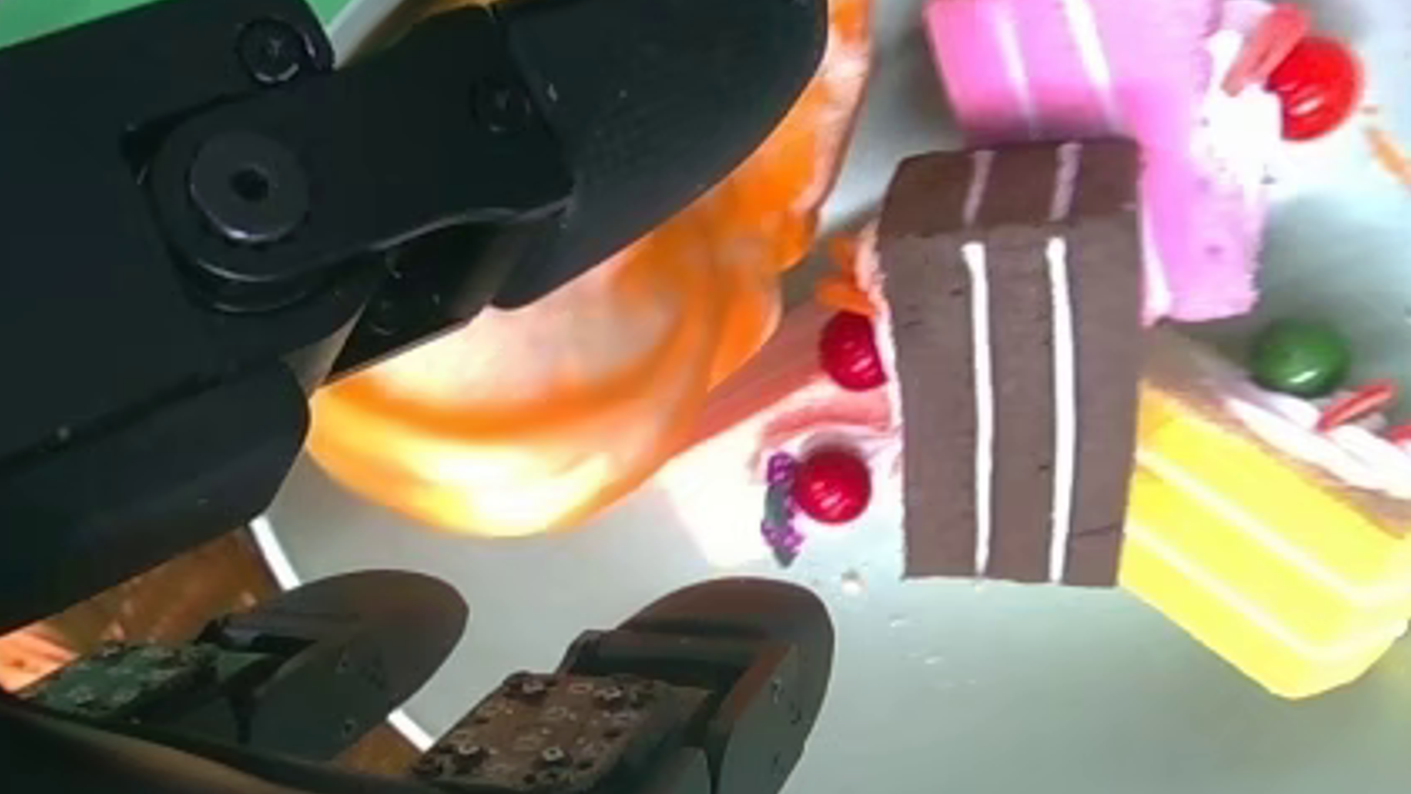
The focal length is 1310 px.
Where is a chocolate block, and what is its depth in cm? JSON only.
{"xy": [1003, 242], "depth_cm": 16.9}
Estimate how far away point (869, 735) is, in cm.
26.1
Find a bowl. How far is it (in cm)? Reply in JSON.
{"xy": [1040, 785], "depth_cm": 24.4}
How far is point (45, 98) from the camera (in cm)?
7.5
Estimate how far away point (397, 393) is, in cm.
16.5
